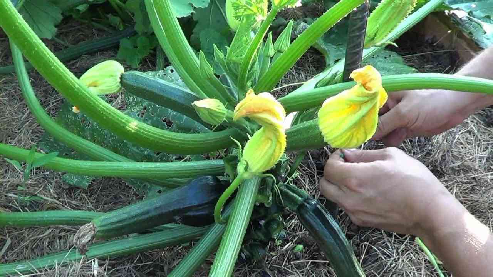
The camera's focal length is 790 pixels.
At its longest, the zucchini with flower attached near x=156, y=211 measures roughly 19.0 centimeters.
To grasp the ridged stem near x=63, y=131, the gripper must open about 1.7 centimeters.
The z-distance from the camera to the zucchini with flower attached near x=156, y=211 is 91.2 centimeters.
